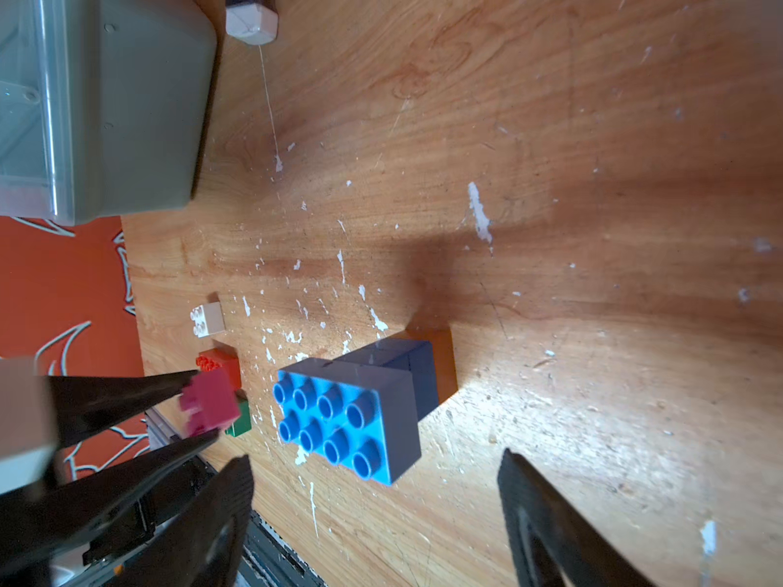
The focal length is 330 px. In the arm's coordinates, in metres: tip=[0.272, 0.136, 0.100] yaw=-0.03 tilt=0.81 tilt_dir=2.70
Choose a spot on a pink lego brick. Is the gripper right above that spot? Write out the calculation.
Pink lego brick: pixel (207, 398)
Spot straight below the gripper: (506, 375)
Gap right in the picture ≈ -0.138 m
Gap up in the picture ≈ -0.028 m
Picture right, in the arm's axes = (cos(yaw), sin(yaw)) = (cos(-0.03), sin(-0.03)) = (1.000, -0.030)
Picture up, in the arm's axes = (-sin(yaw), cos(yaw)) = (0.030, 1.000)
Move = gap right × picture right + gap up × picture up = -0.138 × (1.000, -0.030) + (-0.028) × (0.030, 1.000) = (-0.139, -0.024) m
New position = tip + move = (0.272, 0.136) + (-0.139, -0.024) = (0.133, 0.112) m
Length of the move = √((-0.139)² + (-0.024)²) = 0.141 m
Lined up (within 0.02 m)? 0.141 ≥ 0.02, so no
